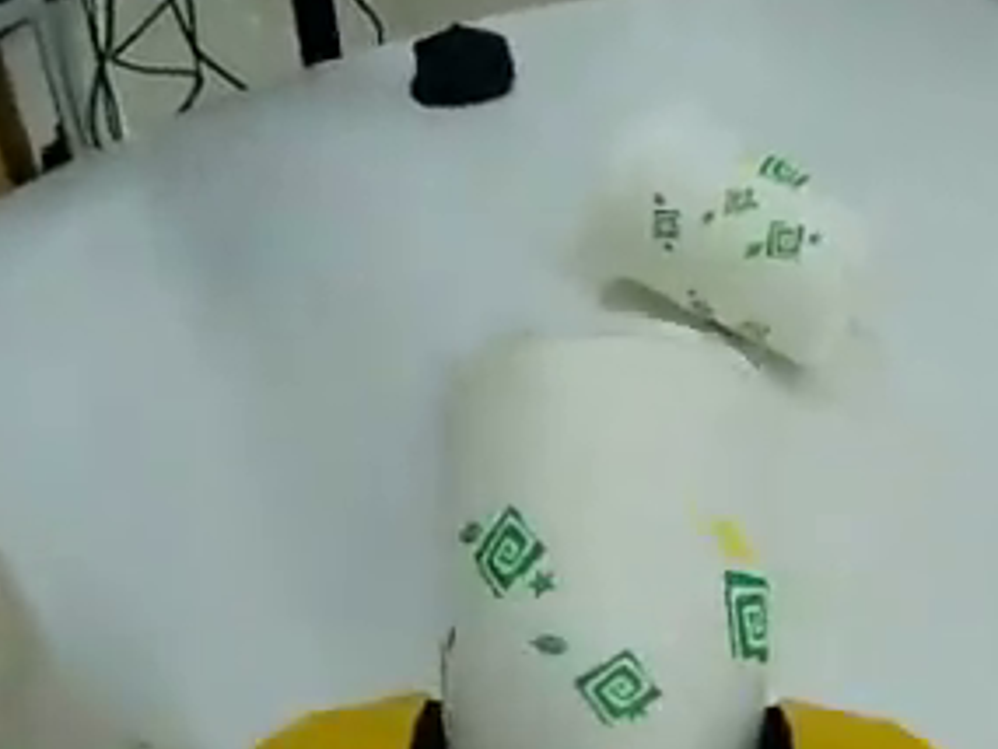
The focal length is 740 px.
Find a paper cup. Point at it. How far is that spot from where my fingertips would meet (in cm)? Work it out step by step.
Where the fingertips would meet: pixel (655, 651), depth ≈ 12.8 cm
Paper cup: pixel (611, 586), depth ≈ 9.9 cm
Forward = object depth - fingertip depth = 9.9 - 12.8 = -2.9 cm
Right of the fingertips ≈ -0.9 cm
Down from the fingertips ≈ -2.3 cm
Straight-line distance = √(forward² + right² + down²) = √((-2.9)² + (-0.9)² + (-2.3)²) = 3.8 cm
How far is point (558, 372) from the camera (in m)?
0.119
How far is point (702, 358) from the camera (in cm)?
12.3
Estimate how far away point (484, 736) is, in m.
0.091
